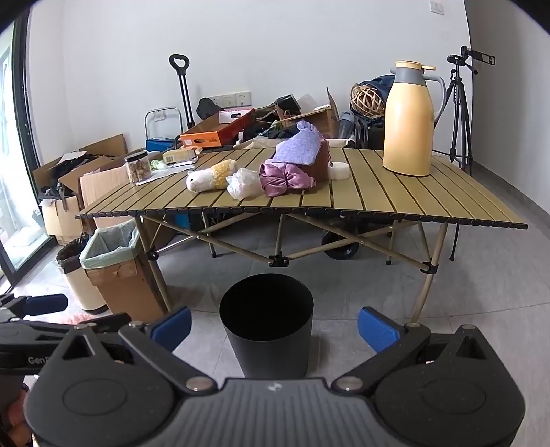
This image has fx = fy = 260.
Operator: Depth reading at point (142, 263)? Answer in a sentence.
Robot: Point (142, 263) is at a depth of 78 cm.
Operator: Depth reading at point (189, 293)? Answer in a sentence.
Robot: Point (189, 293) is at a depth of 102 cm.
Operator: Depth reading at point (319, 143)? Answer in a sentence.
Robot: Point (319, 143) is at a depth of 51 cm.
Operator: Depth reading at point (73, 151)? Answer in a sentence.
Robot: Point (73, 151) is at a depth of 158 cm.
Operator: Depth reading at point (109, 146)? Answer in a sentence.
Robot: Point (109, 146) is at a depth of 154 cm.
